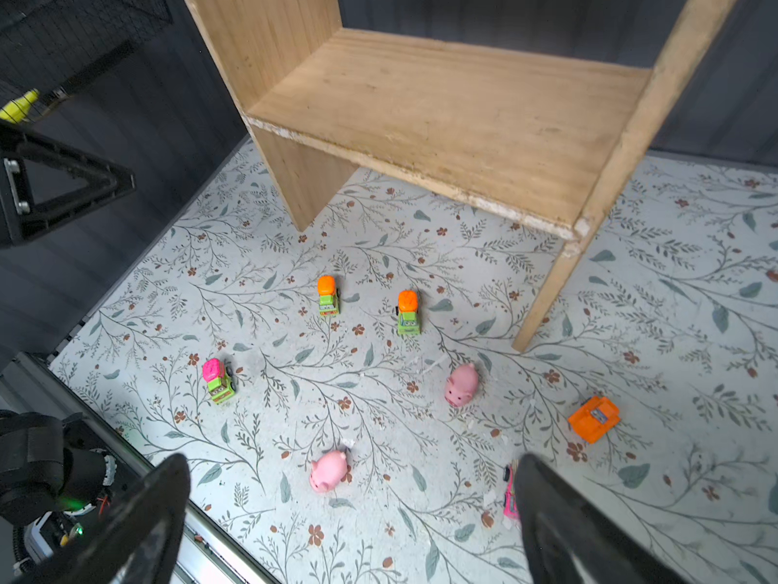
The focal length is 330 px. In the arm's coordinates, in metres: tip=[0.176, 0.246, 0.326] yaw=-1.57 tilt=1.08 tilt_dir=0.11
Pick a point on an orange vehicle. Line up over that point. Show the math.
Orange vehicle: pixel (593, 419)
Spot straight below the gripper: (412, 510)
Offset right in the picture ~ 0.194 m
Offset up in the picture ~ 0.069 m
Picture right, in the arm's axes = (cos(yaw), sin(yaw)) = (cos(-1.57), sin(-1.57)) = (0.001, -1.000)
Picture up, in the arm's axes = (-sin(yaw), cos(yaw)) = (1.000, 0.001)
Move = offset right * picture right + offset up * picture up = 0.194 * (0.001, -1.000) + 0.069 * (1.000, 0.001) = (0.069, -0.194) m
New position = tip + move = (0.176, 0.246) + (0.069, -0.194) = (0.245, 0.052) m
Distance to move = sqrt(0.069**2 + (-0.194)**2) = 0.206 m
Lined up to begin with (within 0.02 m)? 0.206 >= 0.02, so no
